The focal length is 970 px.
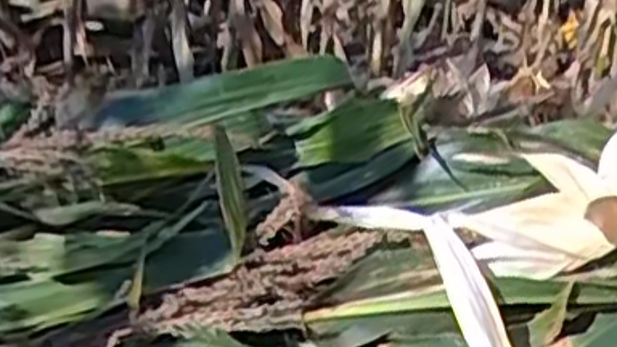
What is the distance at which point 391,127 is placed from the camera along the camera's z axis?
3.963 feet

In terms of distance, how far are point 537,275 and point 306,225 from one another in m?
0.244

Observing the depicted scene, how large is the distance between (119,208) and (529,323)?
449 millimetres

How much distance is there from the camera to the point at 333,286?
961 millimetres

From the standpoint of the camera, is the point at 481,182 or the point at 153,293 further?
the point at 481,182

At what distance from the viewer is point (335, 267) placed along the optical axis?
3.173 ft

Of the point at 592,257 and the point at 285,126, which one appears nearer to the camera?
the point at 592,257

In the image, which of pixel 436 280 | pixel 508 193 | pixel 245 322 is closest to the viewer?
pixel 245 322

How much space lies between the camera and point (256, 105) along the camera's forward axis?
1225mm

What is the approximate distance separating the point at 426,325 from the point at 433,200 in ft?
0.734

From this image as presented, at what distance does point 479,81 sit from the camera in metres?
2.800

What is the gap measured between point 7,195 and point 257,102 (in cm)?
34.5

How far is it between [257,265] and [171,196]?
0.185m

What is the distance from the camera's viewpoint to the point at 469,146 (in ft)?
3.767

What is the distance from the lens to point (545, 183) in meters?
1.099

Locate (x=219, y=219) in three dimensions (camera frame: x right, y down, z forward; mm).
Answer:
(-89, 46, 973)

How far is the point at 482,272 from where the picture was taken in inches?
37.78

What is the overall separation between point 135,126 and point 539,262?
470 mm

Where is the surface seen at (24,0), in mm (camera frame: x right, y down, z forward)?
(-803, -490, 2803)

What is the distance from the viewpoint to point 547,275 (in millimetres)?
983

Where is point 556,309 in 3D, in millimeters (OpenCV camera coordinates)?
(252, 138, 968)

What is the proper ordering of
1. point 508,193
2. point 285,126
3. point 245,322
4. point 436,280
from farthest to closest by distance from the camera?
1. point 285,126
2. point 508,193
3. point 436,280
4. point 245,322

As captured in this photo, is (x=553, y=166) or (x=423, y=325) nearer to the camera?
(x=423, y=325)
